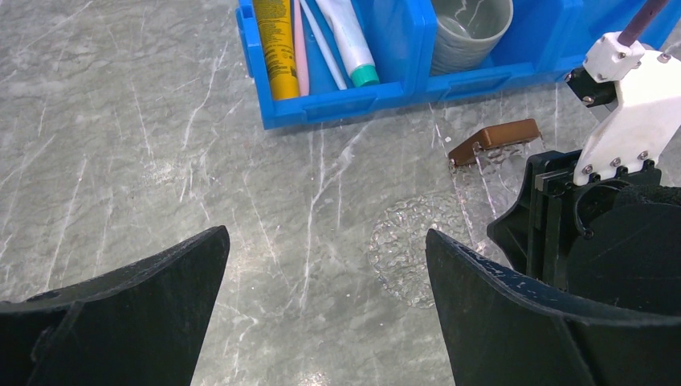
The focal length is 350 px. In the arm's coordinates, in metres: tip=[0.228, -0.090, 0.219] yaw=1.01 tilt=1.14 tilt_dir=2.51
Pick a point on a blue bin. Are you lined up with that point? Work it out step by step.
Blue bin: pixel (321, 108)
Where the gripper would land if lowered vertically: (301, 262)
Offset right in the image ≈ 0.012 m
Offset up in the image ≈ 0.143 m
Image right, in the arm's axes = (cos(yaw), sin(yaw)) = (cos(1.01), sin(1.01)) = (0.532, 0.847)
Image up, in the arm's axes = (-sin(yaw), cos(yaw)) = (-0.847, 0.532)
Move = offset right * image right + offset up * image up = 0.012 * (0.532, 0.847) + 0.143 * (-0.847, 0.532) = (-0.115, 0.086) m
Target = tip + move = (0.228, -0.090) + (-0.115, 0.086) = (0.113, -0.004) m
Length of the move = sqrt((-0.115)^2 + 0.086^2) = 0.144 m
Lined up (within 0.02 m)? 0.144 >= 0.02, so no
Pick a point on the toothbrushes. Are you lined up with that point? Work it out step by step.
Toothbrushes: pixel (300, 48)
Where the gripper would land if lowered vertically: (301, 262)
Offset right in the image ≈ -0.011 m
Offset up in the image ≈ 0.232 m
Image right, in the arm's axes = (cos(yaw), sin(yaw)) = (cos(1.01), sin(1.01)) = (0.532, 0.847)
Image up, in the arm's axes = (-sin(yaw), cos(yaw)) = (-0.847, 0.532)
Move = offset right * image right + offset up * image up = -0.011 * (0.532, 0.847) + 0.232 * (-0.847, 0.532) = (-0.202, 0.114) m
Target = tip + move = (0.228, -0.090) + (-0.202, 0.114) = (0.026, 0.024) m
Length of the move = sqrt((-0.202)^2 + 0.114^2) = 0.232 m
Lined up (within 0.02 m)? 0.232 >= 0.02, so no
